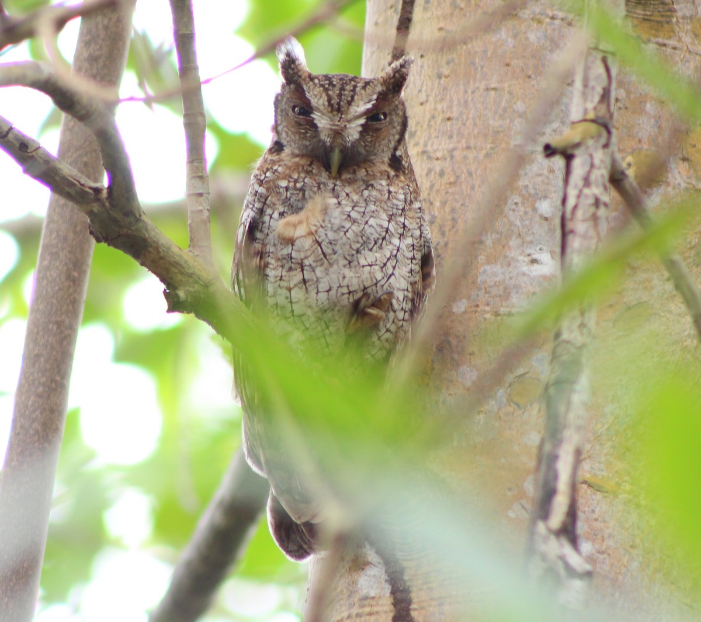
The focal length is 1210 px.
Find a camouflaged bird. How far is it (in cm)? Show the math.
Position in the image: (326, 252)
Edges: (287, 553), (354, 77)
Size in pixels = √((354 - 287)² + (553 - 77)²) = 481 px
Physical size ≈ 21.5 cm
Depth = focal length × physical size / size in pixels = 1210 × 21.5 / 481 = 54.1 cm
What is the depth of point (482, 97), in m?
0.491
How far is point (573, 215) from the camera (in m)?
0.303
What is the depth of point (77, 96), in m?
0.341
